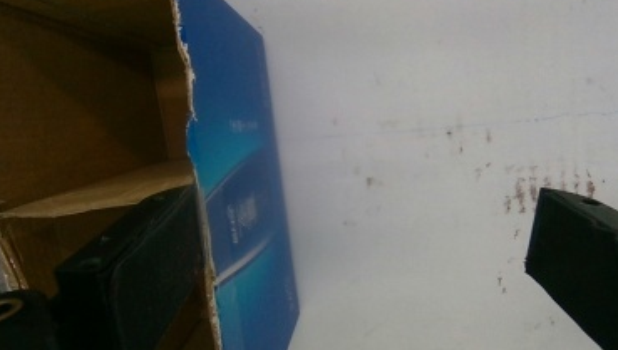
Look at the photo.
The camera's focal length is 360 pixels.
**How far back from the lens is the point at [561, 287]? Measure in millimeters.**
~81 millimeters

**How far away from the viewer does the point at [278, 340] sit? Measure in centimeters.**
~25.7 centimeters

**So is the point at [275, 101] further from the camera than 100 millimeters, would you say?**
Yes

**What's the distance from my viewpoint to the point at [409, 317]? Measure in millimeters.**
~324 millimeters

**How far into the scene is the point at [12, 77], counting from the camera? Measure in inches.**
~7.2 inches

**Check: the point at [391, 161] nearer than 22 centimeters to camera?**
No

